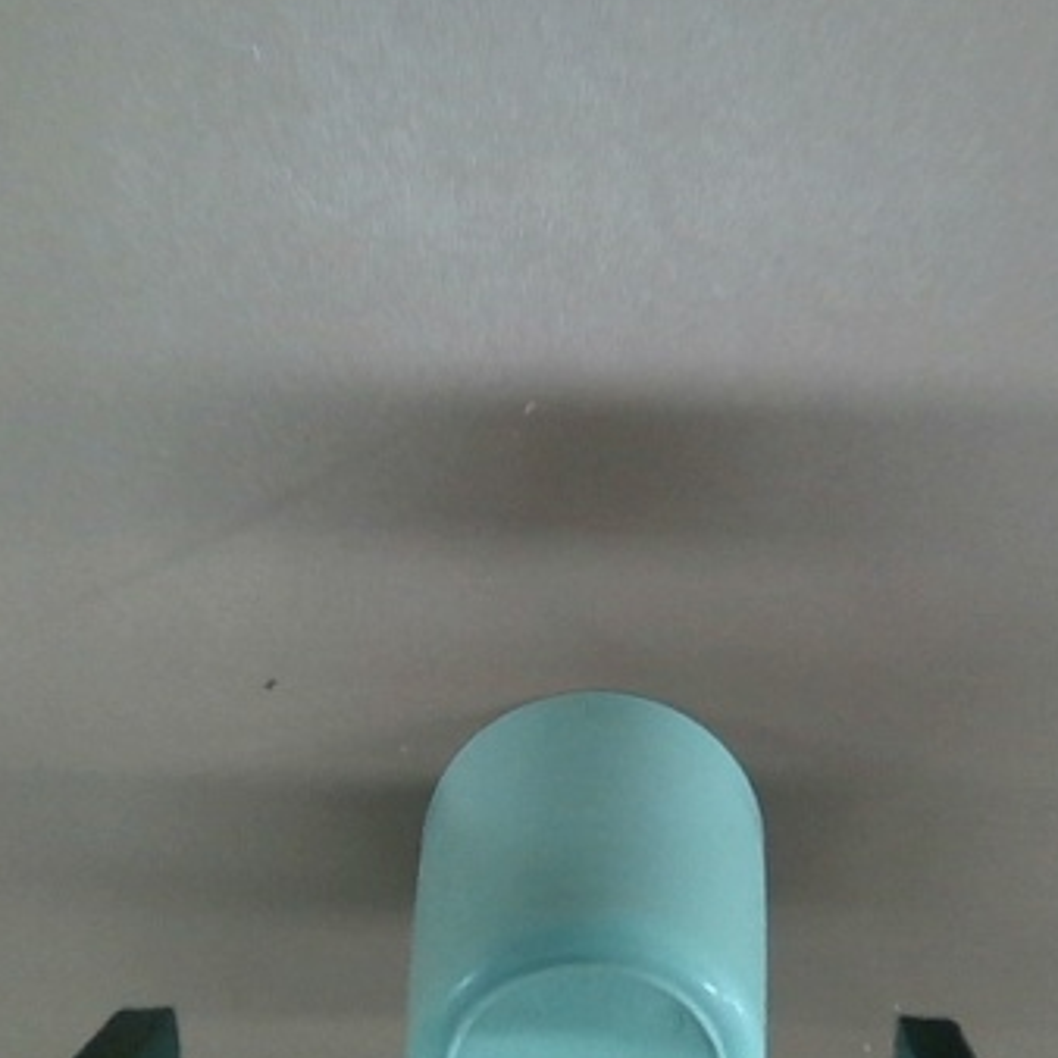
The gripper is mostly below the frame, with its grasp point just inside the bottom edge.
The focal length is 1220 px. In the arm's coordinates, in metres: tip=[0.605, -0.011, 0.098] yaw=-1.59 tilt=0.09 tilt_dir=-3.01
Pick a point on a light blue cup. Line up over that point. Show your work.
Light blue cup: at (593, 953)
Going straight down, the gripper lands at: (555, 989)
Gap right in the picture ≈ 0.006 m
Gap up in the picture ≈ 0.005 m
Picture right, in the arm's axes = (cos(yaw), sin(yaw)) = (cos(-1.59), sin(-1.59)) = (-0.019, -1.000)
Picture up, in the arm's axes = (-sin(yaw), cos(yaw)) = (1.000, -0.019)
Move = gap right × picture right + gap up × picture up = 0.006 × (-0.019, -1.000) + 0.005 × (1.000, -0.019) = (0.005, -0.006) m
Target = tip + move = (0.605, -0.011) + (0.005, -0.006) = (0.610, -0.017) m
Distance to move = √(0.005² + (-0.006)²) = 0.008 m
Lined up before the move (within 0.02 m)? 0.008 < 0.02, so yes
